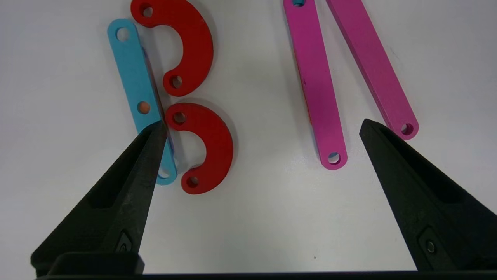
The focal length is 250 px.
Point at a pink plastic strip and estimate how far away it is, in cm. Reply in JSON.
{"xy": [309, 51], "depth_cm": 17.4}
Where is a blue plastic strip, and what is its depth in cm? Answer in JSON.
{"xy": [130, 57], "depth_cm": 17.3}
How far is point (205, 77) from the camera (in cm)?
18.2
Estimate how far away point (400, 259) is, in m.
0.216
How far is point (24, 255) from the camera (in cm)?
22.3
